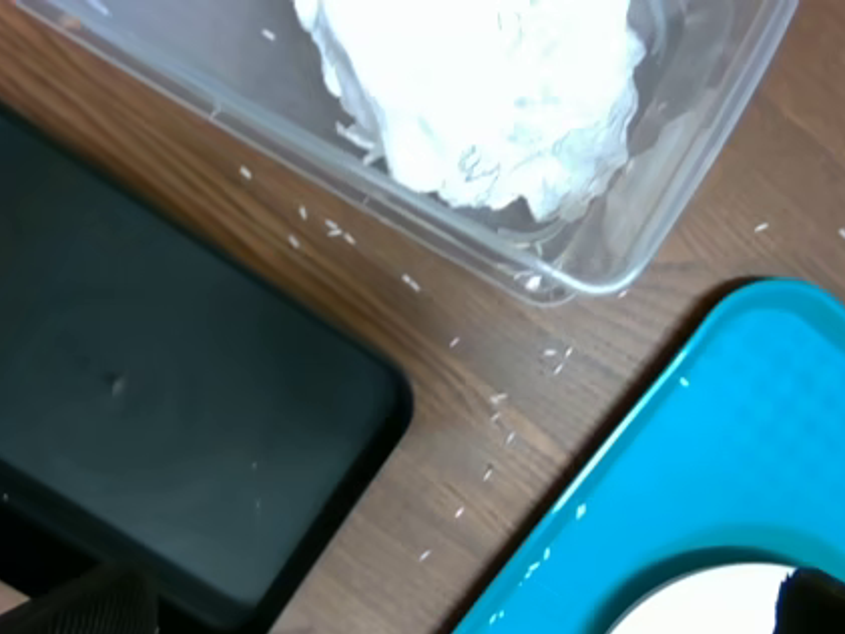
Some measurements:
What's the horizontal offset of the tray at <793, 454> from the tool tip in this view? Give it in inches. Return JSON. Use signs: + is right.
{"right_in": 7.1}

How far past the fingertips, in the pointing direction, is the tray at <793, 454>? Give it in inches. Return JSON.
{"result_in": 9.0}

